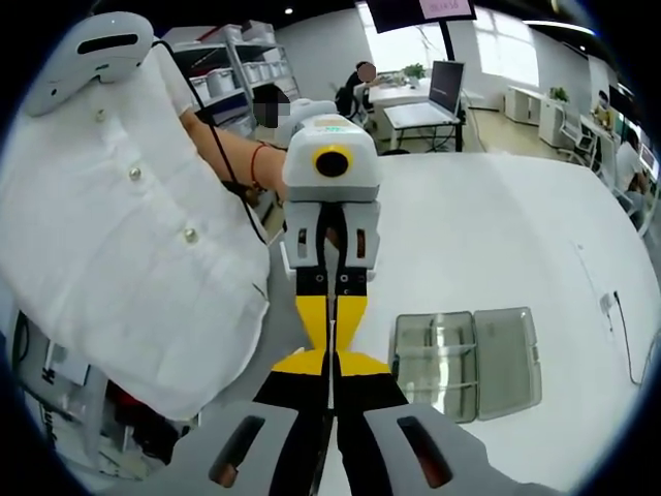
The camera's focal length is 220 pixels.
The distance from the camera to the white table at column 495, row 226 comes out to 40 centimeters.
The distance from the camera to the surface at column 164, row 217 comes out to 15 centimeters.
The distance from the camera to the surface at column 432, row 416 comes out to 5 centimeters.
The distance from the camera to the surface at column 274, row 218 comes out to 203 centimeters.
The distance from the camera to the surface at column 249, row 149 comes out to 27 centimeters.
The distance from the camera to the surface at column 366, row 134 comes out to 13 centimeters.
